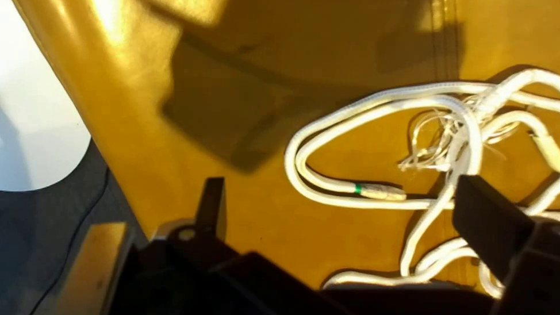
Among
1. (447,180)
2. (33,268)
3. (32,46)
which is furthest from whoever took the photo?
(33,268)

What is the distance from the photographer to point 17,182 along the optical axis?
3.856 feet

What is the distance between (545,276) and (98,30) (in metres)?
0.233

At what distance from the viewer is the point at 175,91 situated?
25.0cm

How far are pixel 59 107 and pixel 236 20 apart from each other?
97.7 cm

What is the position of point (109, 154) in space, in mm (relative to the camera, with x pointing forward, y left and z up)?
(267, 109, 2)

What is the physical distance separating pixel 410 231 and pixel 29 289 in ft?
4.861

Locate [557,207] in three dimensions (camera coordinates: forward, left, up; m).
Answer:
(0.278, -0.178, -0.032)

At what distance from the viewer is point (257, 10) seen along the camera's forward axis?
22.7cm

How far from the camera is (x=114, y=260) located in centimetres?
10.1

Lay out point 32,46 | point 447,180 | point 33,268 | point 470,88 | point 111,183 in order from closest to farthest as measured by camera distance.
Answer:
point 470,88 → point 447,180 → point 32,46 → point 111,183 → point 33,268

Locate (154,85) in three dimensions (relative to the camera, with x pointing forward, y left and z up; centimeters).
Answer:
(24.8, 7.5, 4.3)

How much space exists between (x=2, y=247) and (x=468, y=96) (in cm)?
148.3

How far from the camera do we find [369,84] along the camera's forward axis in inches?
9.62

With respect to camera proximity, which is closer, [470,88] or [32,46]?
[470,88]

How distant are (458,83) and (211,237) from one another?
0.184 meters

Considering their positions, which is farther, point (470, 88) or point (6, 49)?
point (6, 49)

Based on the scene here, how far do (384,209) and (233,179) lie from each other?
0.339ft

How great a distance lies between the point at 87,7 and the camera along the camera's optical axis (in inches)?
8.93

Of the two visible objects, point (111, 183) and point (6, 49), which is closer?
point (6, 49)

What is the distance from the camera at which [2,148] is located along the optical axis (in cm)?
112.1

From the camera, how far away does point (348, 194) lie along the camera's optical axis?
0.928ft

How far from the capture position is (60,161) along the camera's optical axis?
3.686 feet
